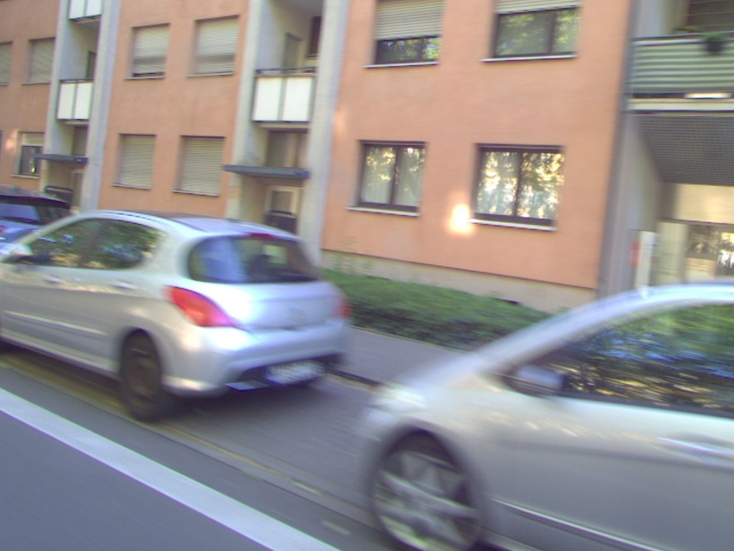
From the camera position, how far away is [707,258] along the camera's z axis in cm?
1025

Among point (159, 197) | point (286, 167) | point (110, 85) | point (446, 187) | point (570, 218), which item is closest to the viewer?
point (570, 218)

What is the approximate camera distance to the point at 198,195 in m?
17.0

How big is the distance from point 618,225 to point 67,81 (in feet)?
57.4

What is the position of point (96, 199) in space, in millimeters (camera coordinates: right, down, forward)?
(-7500, -2086, 19839)

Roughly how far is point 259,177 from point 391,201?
3.77 m

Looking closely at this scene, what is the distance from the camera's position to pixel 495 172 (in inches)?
472

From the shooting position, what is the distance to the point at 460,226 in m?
11.9

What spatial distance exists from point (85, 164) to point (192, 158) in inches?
167

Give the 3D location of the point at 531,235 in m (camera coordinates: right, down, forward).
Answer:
(2.86, -0.67, 10.94)

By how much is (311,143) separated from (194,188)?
4548 mm

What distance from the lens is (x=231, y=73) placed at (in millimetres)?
16241

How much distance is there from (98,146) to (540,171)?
44.7 ft

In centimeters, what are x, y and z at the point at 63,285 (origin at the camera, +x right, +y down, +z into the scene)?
(-249, 7, 592)

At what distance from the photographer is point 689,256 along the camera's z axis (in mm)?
10461

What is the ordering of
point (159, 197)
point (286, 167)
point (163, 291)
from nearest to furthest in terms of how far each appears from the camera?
point (163, 291) < point (286, 167) < point (159, 197)

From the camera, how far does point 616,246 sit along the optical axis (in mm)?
9819

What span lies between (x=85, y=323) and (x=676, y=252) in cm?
909

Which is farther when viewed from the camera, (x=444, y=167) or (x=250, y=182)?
(x=250, y=182)

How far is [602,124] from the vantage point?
10130 millimetres

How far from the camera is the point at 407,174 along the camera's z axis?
13350mm

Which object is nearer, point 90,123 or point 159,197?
point 159,197

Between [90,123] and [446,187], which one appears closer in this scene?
[446,187]
